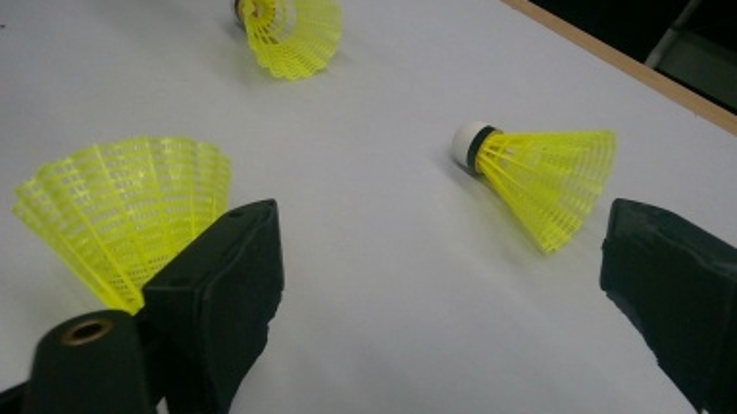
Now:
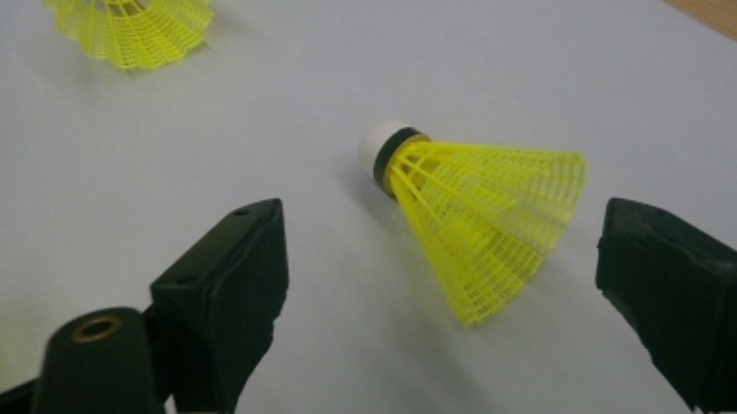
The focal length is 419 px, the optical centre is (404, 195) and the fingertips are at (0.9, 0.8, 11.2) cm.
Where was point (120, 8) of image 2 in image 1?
[266, 39]
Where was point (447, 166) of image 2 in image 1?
[519, 152]
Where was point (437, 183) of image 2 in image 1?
[514, 164]
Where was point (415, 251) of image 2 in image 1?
[496, 214]
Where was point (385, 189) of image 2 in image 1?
[475, 171]
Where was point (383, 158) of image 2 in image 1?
[475, 147]
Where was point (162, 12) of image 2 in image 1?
[296, 44]
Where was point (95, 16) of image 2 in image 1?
[256, 40]
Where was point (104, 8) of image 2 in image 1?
[257, 37]
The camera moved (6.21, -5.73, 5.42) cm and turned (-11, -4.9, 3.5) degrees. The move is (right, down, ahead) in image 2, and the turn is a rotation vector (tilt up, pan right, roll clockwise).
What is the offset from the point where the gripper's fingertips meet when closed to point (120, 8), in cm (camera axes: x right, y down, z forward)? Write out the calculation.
In image 1: (266, 39)
Lens distortion: small
Without the rotation = (266, 39) rotated by (11, 4.9, -3.5) degrees = (282, -46)
Shift in x = 282 - 120 = 162 px
Pixels from centre = 282 - 404 = -122 px
Depth = (focal length × move right - pixels from centre × move ahead) / shift = (419 × 6.21 - (-122) × 5.42) / 162 = (2601.99 - (-661.24)) / 162 = 3263.23 / 162 = 20.1 cm
Right of the camera ≈ -13.8 cm
Down from the camera ≈ -9.1 cm
Offset = (right, down, depth) - fingertips = (-13.8, -9.1, 20.1) - (0.9, 0.8, 11.2) = (-14.7, -9.9, 8.9) cm
Would closing now pinch that exact spot? no
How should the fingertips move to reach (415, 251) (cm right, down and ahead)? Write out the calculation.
In image 1: (496, 214)
Lens distortion: small
Without the rotation = (496, 214) rotated by (11, 4.9, -3.5) degrees = (534, 126)
Shift in y = 126 - 251 = -125 px
Pixels from centre = 126 - 195 = -69 px
Depth = (focal length × move down - pixels from centre × move ahead) / shift = (419 × (-5.73) - (-69) × 5.42) / (-125) = (-2400.87 - (-373.98)) / (-125) = -2026.89 / (-125) = 16.2 cm
Right of the camera = (x - centre x) × depth / focal length = (415 - 404) × 16.2 / 419 = 0.4 cm
Down from the camera = (y - centre y) × depth / focal length = (251 - 195) × 16.2 / 419 = 2.2 cm
Offset = (right, down, depth) - fingertips = (0.4, 2.2, 16.2) - (0.9, 0.8, 11.2) = (-0.5, 1.4, 5.0) cm
Would closing now pinch that exact spot? no
